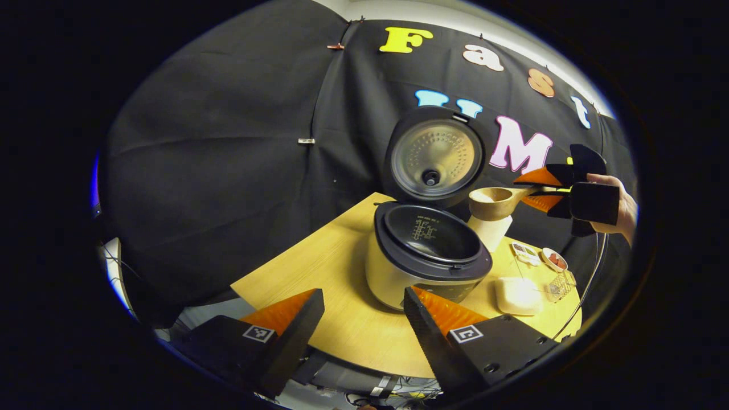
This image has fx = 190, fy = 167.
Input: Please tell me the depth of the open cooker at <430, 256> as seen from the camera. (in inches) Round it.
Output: Looks like 10 in.
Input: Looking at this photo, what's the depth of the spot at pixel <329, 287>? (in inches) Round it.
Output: Looks like 13 in.
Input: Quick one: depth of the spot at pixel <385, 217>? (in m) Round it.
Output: The depth is 0.34 m.
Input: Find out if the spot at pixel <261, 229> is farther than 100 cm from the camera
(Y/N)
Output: N
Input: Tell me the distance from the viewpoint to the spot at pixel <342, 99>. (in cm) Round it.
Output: Estimated at 82 cm.
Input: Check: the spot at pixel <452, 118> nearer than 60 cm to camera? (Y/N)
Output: Y
